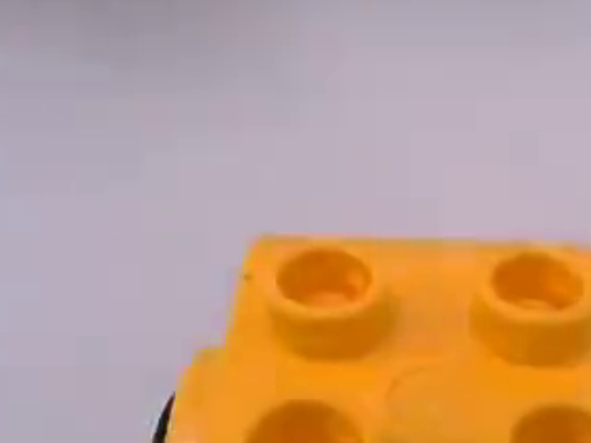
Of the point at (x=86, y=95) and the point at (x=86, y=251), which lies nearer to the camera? The point at (x=86, y=251)
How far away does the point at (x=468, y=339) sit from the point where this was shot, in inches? 2.7 inches
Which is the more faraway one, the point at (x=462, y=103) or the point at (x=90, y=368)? The point at (x=462, y=103)
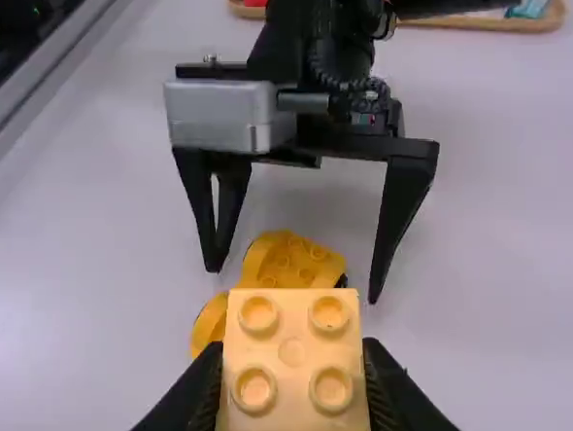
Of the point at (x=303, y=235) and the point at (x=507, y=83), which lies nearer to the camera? The point at (x=303, y=235)
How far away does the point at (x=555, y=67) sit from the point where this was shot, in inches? 14.4 inches
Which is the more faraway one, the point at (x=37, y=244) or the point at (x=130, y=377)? The point at (x=37, y=244)
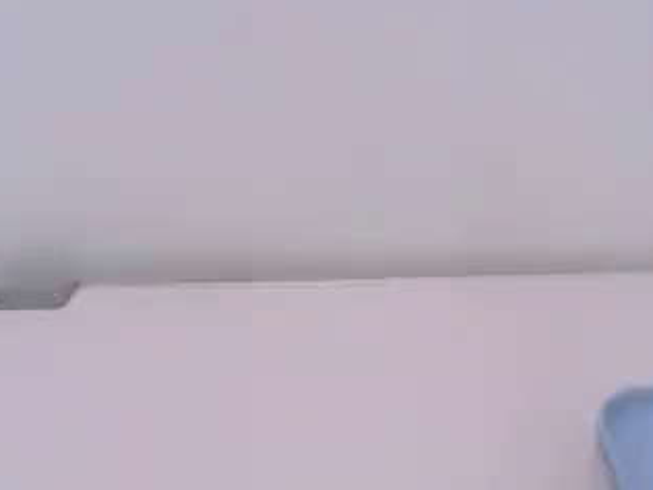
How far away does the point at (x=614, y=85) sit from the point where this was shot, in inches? 21.2 inches
